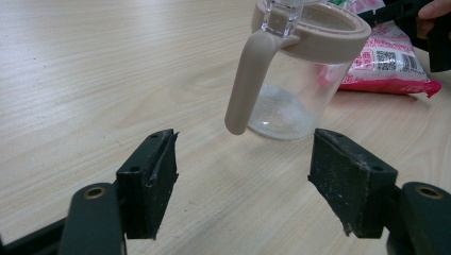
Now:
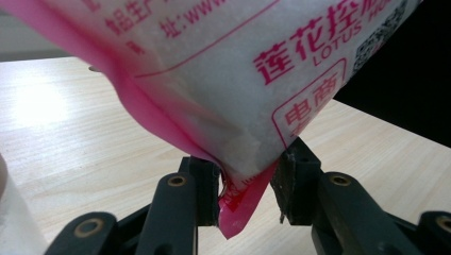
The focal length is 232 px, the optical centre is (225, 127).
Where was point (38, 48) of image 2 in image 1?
out of view
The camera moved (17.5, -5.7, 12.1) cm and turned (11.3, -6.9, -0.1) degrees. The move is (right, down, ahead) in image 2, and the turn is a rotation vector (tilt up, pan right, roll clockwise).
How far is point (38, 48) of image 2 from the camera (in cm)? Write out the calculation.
In image 1: out of view, so can't triangulate
Depth ≈ 124.9 cm
